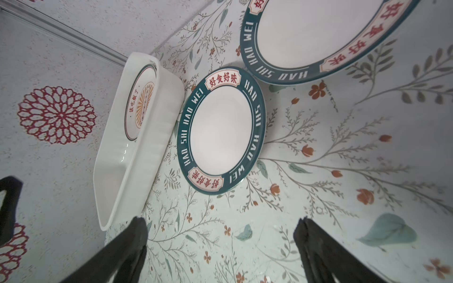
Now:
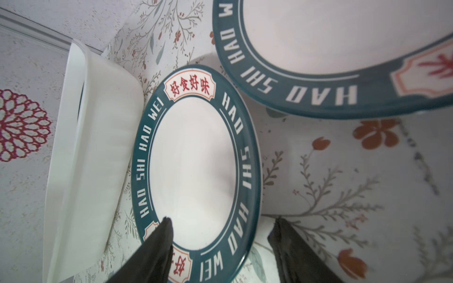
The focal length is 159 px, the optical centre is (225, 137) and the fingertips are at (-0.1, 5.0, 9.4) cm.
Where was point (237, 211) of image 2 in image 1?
[252, 140]
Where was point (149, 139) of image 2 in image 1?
[191, 116]
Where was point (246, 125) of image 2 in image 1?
[258, 94]
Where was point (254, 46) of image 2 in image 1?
[262, 56]
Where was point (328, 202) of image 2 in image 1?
[298, 127]
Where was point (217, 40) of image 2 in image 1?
[242, 53]
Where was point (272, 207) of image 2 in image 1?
[271, 137]
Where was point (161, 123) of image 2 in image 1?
[200, 105]
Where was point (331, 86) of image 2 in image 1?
[298, 72]
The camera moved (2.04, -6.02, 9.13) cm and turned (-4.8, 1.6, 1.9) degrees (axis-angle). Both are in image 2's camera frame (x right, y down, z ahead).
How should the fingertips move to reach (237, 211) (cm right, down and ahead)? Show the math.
In image 1: (252, 140)
Lens distortion: small
Corrected for the turn = (252, 140) rotated by (4.8, -1.6, -1.9) degrees = (247, 126)
Disparity in y = 126 − 211 = -85 px
Pixels from centre = 126 − 137 = -11 px
Depth = (focal length × move down − pixels from centre × move ahead) / disparity = (159 × (-6.02) − (-11) × 9.13) / (-85) = (-957.18 − (-100.43)) / (-85) = -856.75 / (-85) = 10.1 cm
Right of the camera ≈ 0.8 cm
Down from the camera ≈ 4.4 cm
From the fingertips = (right, down, depth) − fingertips = (0.8, 4.4, 10.1) − (-0.1, 5.0, 9.4) = (0.9, -0.6, 0.7) cm
Between the fingers? maybe
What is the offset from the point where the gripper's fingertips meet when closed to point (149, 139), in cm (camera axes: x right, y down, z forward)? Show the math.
In image 1: (191, 116)
Lens distortion: small
Corrected for the turn = (191, 116) rotated by (4.8, -1.6, -1.9) degrees = (185, 103)
Disparity in x = 185 − 149 = 36 px
Pixels from centre = 185 − 225 = -40 px
Depth = (focal length × move right − pixels from centre × move ahead) / disparity = (159 × 2.04 − (-40) × 9.13) / 36 = (324.36 − (-365.2)) / 36 = 689.56 / 36 = 19.2 cm
Right of the camera = (x − centre x) × depth / focal length = (149 − 225) × 19.2 / 159 = -9.2 cm
Down from the camera = (y − centre y) × depth / focal length = (139 − 137) × 19.2 / 159 = 0.2 cm
From the fingertips = (right, down, depth) − fingertips = (-9.2, 0.2, 19.2) − (-0.1, 5.0, 9.4) = (-9.1, -4.8, 9.8) cm
Between the fingers? no
